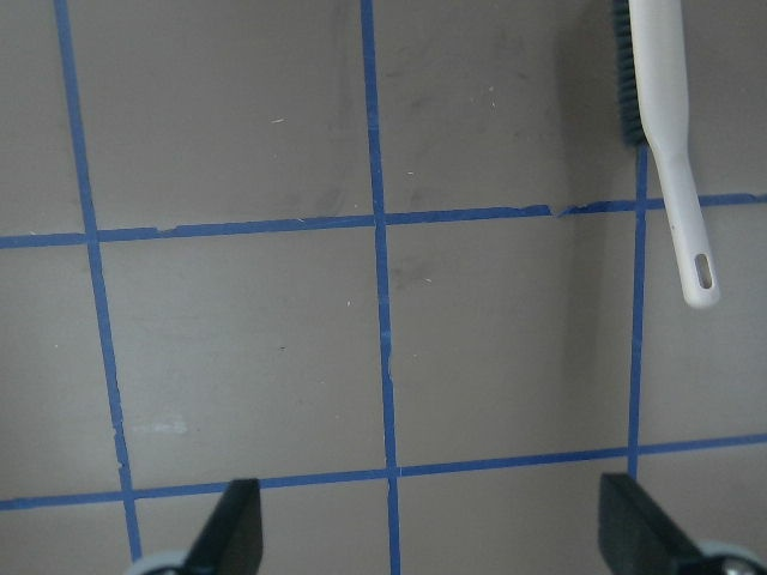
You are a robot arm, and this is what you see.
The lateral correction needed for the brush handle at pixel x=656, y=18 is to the right.
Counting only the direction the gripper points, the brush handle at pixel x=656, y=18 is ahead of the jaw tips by 0.290m.
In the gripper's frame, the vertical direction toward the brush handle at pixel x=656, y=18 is up.
